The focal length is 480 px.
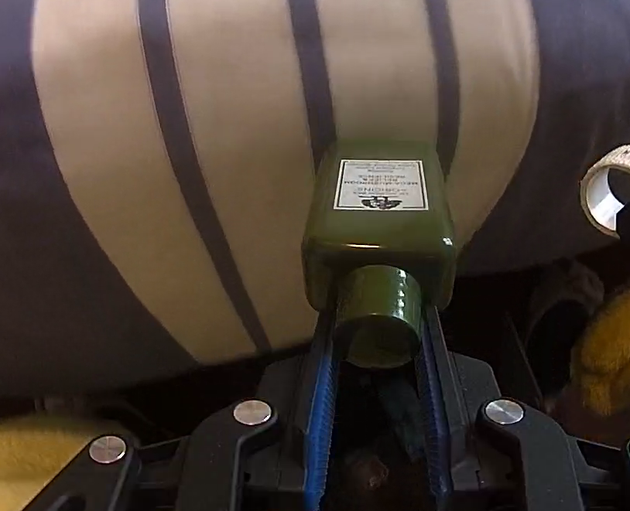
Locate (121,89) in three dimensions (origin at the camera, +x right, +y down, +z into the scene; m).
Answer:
(-0.070, -0.056, 0.152)

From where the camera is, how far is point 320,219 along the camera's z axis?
124mm

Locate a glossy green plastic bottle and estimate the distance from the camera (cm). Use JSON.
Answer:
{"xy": [377, 221], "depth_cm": 12.1}

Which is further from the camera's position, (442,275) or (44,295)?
(44,295)

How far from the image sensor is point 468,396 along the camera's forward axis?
8.3cm

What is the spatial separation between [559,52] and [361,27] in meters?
0.097

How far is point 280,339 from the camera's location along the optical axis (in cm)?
31.7

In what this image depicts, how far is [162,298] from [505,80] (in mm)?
193

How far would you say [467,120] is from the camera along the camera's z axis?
191mm

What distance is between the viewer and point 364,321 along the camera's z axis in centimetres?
10.4

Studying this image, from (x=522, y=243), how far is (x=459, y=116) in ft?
0.564

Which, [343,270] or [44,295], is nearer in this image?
[343,270]

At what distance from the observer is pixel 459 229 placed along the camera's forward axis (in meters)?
0.271

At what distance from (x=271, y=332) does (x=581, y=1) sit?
26.1 centimetres

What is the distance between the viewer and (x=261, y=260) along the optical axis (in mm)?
230

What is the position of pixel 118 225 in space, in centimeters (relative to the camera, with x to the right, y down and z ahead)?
(-8.1, -1.1, 18.2)

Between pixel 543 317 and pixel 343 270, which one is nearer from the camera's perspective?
pixel 343 270

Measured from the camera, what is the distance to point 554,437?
6.6cm
